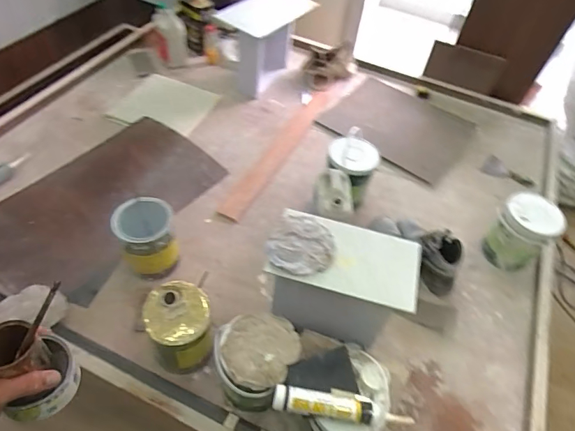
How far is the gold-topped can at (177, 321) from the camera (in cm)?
111.5
